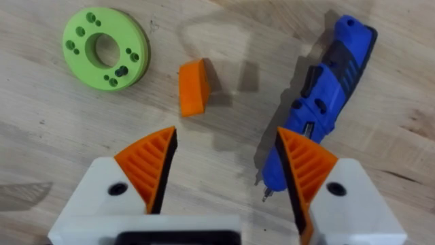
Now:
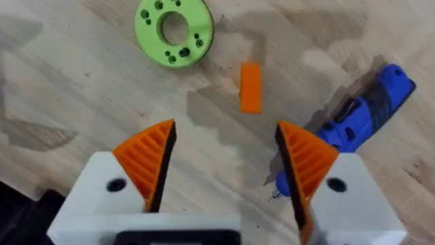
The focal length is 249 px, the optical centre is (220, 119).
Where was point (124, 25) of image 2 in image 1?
[59, 62]
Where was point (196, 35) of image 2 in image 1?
[128, 49]
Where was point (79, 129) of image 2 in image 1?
[53, 178]
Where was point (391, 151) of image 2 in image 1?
[380, 110]
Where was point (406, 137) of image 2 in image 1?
[392, 91]
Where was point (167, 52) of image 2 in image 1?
[106, 76]
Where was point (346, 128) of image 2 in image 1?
[316, 100]
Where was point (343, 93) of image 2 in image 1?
[305, 63]
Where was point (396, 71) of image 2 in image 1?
[349, 22]
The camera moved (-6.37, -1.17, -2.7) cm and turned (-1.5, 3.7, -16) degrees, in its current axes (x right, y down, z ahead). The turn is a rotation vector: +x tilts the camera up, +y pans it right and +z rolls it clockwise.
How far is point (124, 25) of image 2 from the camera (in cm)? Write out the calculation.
Match in image 1: (59, 62)
Lens distortion: small
Corrected for the turn = (59, 62) rotated by (1.5, -3.7, 16) degrees = (58, 6)
Shift in x = 58 - 124 = -66 px
Pixels from centre = 58 - 220 = -162 px
Depth = (focal length · move right - pixels from centre · move ahead) / shift = (249 · (-6.37) - (-162) · (-2.7)) / (-66) = (-1586.13 - 437.4) / (-66) = -2023.53 / (-66) = 30.7 cm
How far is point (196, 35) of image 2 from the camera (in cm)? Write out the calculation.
Match in image 1: (128, 49)
Lens distortion: small
Corrected for the turn = (128, 49) rotated by (1.5, -3.7, 16) degrees = (133, 14)
Shift in x = 133 - 196 = -63 px
Pixels from centre = 133 - 220 = -87 px
Depth = (focal length · move right - pixels from centre · move ahead) / shift = (249 · (-6.37) - (-87) · (-2.7)) / (-63) = (-1586.13 - 234.9) / (-63) = -1821.03 / (-63) = 28.9 cm
